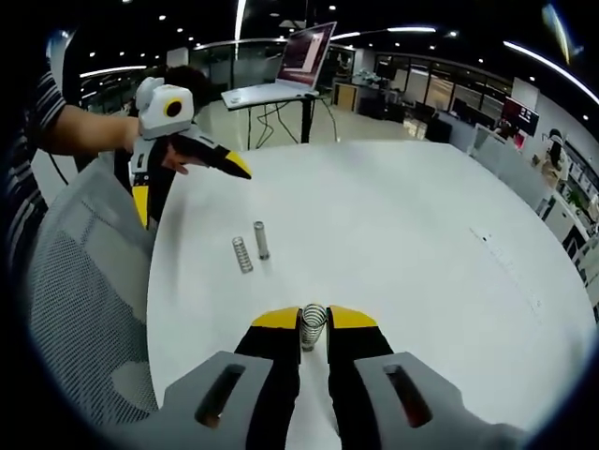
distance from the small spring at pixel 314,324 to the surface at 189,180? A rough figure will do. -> approximately 17 inches
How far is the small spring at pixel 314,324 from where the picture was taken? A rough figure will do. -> approximately 4 inches
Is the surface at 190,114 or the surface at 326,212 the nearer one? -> the surface at 190,114
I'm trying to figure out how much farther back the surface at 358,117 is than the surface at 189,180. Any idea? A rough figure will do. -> approximately 148 inches
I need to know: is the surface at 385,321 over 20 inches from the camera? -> no
